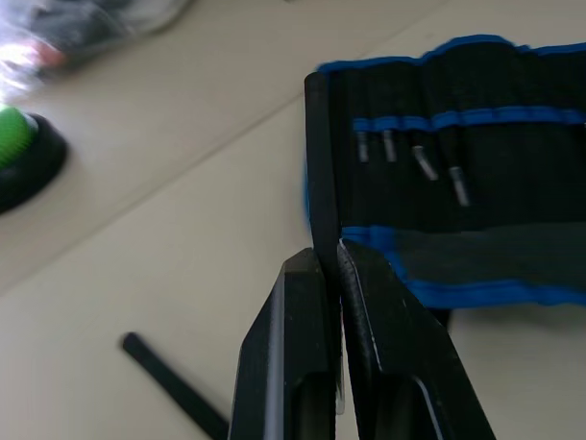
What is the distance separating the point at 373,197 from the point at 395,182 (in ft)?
0.06

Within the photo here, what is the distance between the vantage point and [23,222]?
231 mm

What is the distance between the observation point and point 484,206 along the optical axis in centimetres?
17.7

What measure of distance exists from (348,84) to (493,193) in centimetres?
11.9

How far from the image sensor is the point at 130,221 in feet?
0.73

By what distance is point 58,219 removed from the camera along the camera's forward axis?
0.755ft

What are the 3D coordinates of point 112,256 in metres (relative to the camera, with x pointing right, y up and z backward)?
(-0.099, -0.020, -0.208)

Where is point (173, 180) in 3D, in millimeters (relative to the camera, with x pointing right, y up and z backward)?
(-77, 26, -243)

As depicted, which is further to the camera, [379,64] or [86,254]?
[379,64]

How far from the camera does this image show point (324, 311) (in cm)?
6.6

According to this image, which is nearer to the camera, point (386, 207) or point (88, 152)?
point (386, 207)

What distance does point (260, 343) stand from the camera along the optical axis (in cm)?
6.4

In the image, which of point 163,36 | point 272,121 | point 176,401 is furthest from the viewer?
point 163,36

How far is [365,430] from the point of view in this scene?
0.209 feet

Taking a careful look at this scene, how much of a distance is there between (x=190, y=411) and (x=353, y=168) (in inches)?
5.37

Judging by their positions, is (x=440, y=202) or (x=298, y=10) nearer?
(x=440, y=202)

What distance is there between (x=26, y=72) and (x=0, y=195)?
11.3cm

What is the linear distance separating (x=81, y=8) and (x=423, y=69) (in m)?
0.26

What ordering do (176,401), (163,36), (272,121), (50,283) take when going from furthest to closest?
(163,36), (272,121), (50,283), (176,401)

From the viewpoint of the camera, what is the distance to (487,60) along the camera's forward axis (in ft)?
0.82

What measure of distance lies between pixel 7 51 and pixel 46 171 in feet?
0.34

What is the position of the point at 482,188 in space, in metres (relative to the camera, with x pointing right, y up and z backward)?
(0.093, 0.015, -0.185)

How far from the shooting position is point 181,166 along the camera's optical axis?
25.1cm
